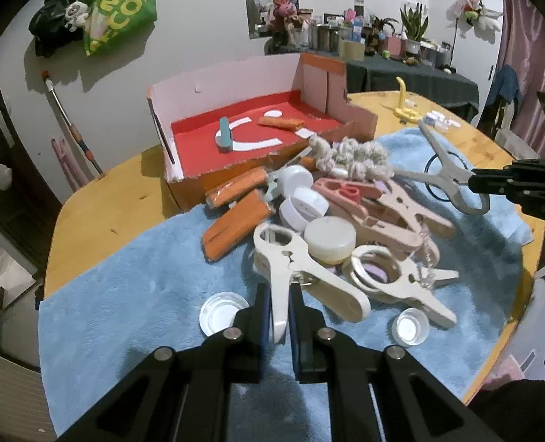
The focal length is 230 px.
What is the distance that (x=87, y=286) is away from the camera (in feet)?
0.602

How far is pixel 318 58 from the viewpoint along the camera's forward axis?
1.009 ft

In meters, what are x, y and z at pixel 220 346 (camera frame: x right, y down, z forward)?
(-0.019, 0.044, 0.069)

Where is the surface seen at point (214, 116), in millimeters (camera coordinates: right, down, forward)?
(-105, -188, 368)

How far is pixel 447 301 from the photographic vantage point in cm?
14.8

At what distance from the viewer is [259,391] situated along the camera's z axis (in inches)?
4.93

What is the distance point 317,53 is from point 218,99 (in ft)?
2.043

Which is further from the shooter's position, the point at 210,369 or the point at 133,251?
the point at 133,251

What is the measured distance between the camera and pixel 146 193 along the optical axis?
28.1 cm

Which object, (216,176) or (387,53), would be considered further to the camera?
(387,53)

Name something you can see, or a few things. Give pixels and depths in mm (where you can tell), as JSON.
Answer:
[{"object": "cream peg", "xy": [300, 272], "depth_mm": 128}, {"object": "blue towel", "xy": [129, 291], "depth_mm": 180}, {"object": "red box", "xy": [240, 135], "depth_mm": 333}, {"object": "green bag", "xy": [120, 12]}]

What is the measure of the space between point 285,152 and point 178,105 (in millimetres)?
235

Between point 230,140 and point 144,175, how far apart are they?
0.482 ft

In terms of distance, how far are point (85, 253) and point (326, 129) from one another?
38.8 centimetres

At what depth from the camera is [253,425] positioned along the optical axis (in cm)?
10.8

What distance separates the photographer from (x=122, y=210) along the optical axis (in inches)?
10.45

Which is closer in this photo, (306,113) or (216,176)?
(216,176)

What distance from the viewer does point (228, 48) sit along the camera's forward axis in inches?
34.35
